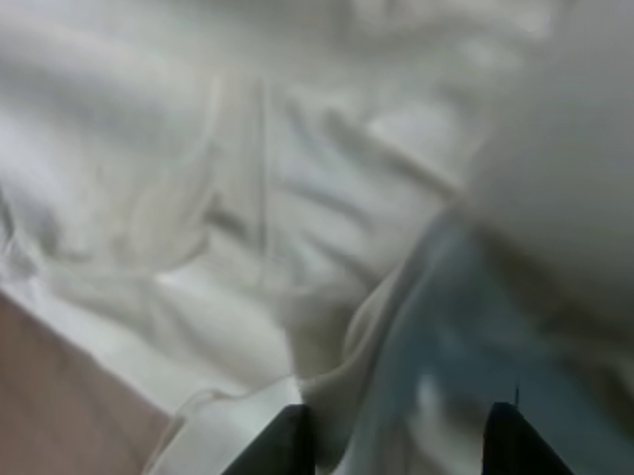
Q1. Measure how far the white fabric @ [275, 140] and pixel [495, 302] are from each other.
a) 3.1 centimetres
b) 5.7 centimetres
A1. b

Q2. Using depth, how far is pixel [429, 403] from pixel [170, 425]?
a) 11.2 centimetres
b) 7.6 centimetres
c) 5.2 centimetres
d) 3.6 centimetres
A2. b

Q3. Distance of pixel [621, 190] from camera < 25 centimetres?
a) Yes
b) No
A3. a

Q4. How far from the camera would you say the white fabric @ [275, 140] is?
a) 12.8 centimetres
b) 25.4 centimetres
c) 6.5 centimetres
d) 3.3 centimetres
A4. a

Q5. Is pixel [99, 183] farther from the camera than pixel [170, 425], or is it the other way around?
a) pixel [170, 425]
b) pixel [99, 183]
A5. a

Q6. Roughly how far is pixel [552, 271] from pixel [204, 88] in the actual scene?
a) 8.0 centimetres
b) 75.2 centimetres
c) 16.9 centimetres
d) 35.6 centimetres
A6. a

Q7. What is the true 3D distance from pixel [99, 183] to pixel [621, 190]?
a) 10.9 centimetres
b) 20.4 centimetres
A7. a

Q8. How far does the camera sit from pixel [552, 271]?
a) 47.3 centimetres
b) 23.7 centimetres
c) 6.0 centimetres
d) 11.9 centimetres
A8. d

